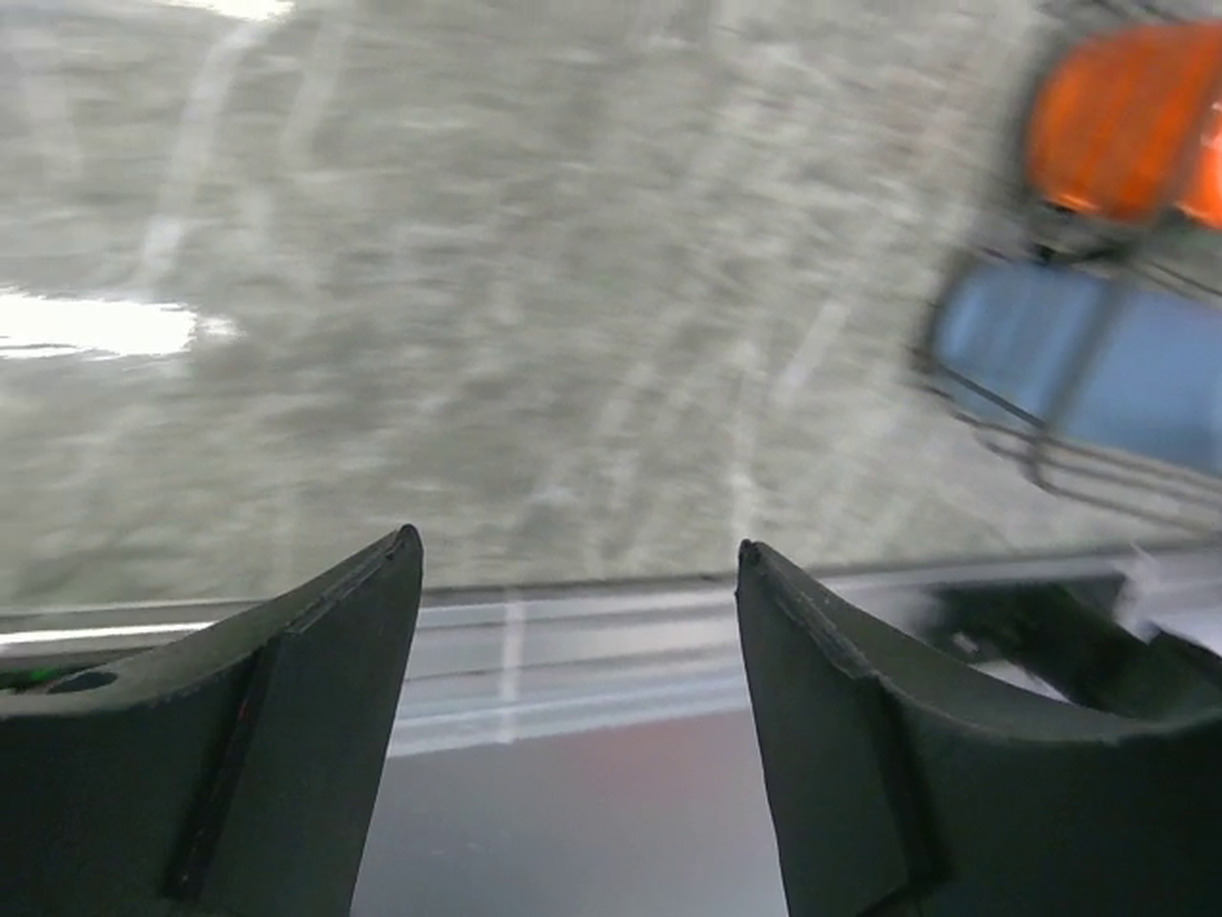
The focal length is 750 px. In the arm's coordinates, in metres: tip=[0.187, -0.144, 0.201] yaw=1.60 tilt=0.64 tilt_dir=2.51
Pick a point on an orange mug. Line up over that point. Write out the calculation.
Orange mug: pixel (1117, 109)
Spot straight below the gripper: (408, 344)
Offset right in the image ≈ 0.308 m
Offset up in the image ≈ 0.096 m
Image right, in the arm's axes = (cos(yaw), sin(yaw)) = (cos(1.60), sin(1.60)) = (-0.029, 1.000)
Image up, in the arm's axes = (-sin(yaw), cos(yaw)) = (-1.000, -0.029)
Move = offset right · image right + offset up · image up = 0.308 · (-0.029, 1.000) + 0.096 · (-1.000, -0.029) = (-0.105, 0.305) m
Target = tip + move = (0.187, -0.144) + (-0.105, 0.305) = (0.082, 0.161) m
Length of the move = √((-0.105)² + 0.305²) = 0.323 m
Lined up before the move (within 0.02 m)? 0.323 ≥ 0.02, so no
